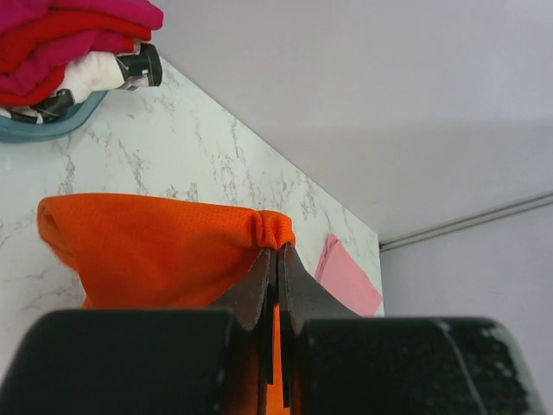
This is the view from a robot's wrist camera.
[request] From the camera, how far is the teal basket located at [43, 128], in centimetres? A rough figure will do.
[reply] About 36 cm.
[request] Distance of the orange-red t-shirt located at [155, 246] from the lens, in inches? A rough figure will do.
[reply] About 6 in.
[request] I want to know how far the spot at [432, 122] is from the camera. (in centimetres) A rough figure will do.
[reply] About 72 cm.
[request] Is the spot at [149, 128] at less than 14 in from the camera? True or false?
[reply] False.
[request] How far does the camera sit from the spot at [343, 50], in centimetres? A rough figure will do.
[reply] About 61 cm.
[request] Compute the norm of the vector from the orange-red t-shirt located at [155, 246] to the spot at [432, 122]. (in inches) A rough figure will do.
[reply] About 28 in.
